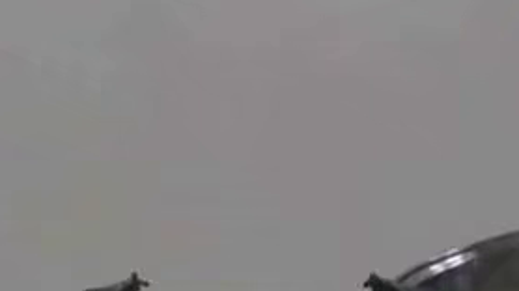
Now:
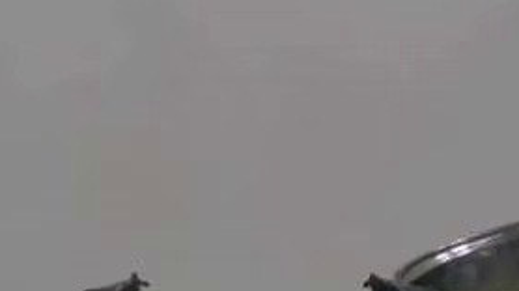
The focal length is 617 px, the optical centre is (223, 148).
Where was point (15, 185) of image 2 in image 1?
[10, 194]
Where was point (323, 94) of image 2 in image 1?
[319, 104]
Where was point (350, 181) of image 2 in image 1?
[345, 191]
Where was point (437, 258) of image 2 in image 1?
[431, 269]
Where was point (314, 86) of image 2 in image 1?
[310, 96]
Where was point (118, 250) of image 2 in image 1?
[112, 260]
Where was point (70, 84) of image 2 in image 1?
[65, 93]
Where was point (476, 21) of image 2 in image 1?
[472, 32]
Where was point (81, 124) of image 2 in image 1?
[76, 133]
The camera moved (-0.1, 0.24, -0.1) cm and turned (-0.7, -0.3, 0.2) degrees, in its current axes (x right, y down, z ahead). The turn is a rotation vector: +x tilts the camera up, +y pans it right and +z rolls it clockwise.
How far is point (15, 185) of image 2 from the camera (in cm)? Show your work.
In image 1: (10, 194)
Lens distortion: small
Corrected for the turn = (10, 194) rotated by (0.7, 0.3, -0.2) degrees = (14, 187)
Parallax in y = 187 - 185 = 2 px, too small to triangulate
Depth by eye ≈ 62.5 cm
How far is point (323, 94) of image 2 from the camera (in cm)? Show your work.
In image 1: (319, 104)
Lens distortion: small
Corrected for the turn = (319, 104) rotated by (0.7, 0.3, -0.2) degrees = (322, 96)
Parallax in y = 96 - 94 = 2 px, too small to triangulate
Depth by eye ≈ 64.8 cm
